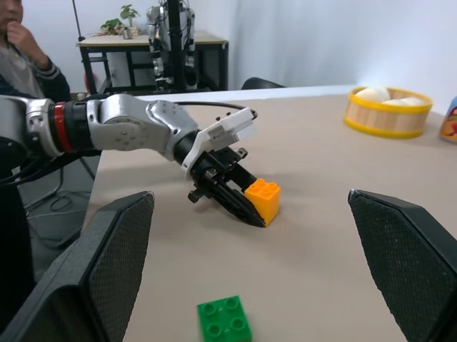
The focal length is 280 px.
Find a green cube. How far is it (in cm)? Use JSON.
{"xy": [224, 320], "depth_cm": 18.6}
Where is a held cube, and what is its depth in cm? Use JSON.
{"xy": [262, 199], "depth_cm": 30.2}
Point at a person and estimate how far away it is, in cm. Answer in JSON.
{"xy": [18, 42], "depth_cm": 104.1}
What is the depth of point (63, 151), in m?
0.320
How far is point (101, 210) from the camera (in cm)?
7.8
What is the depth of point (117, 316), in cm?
6.9
